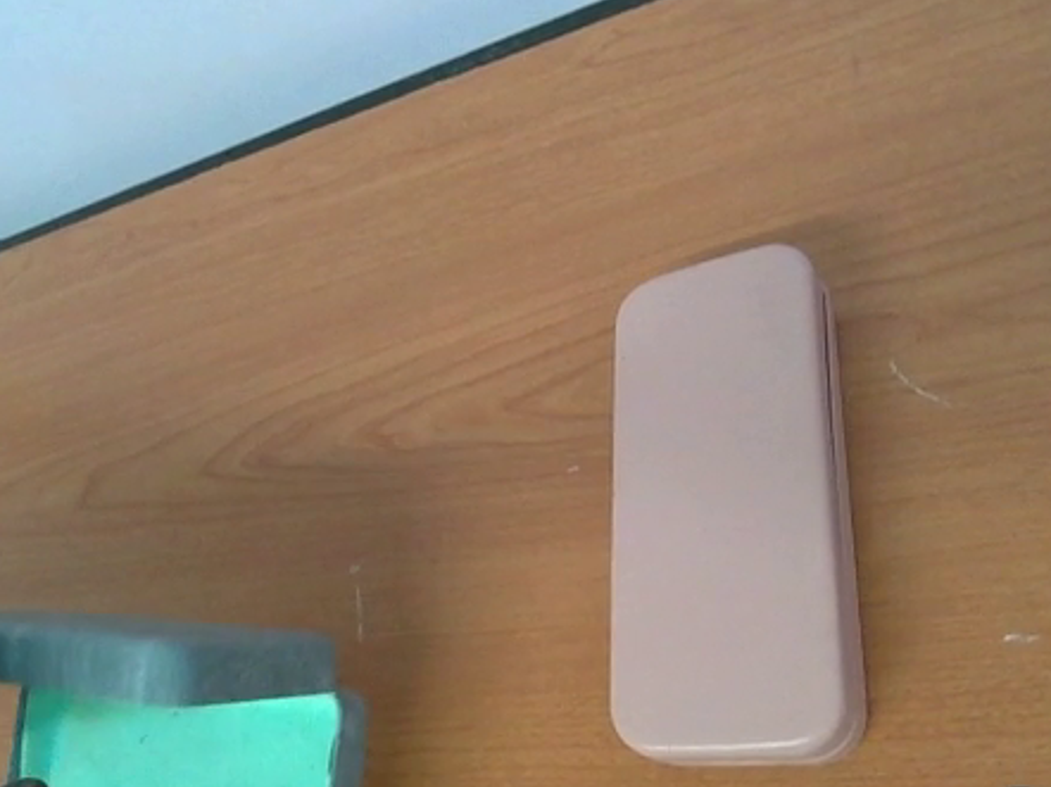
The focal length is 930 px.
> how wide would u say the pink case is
70 millimetres
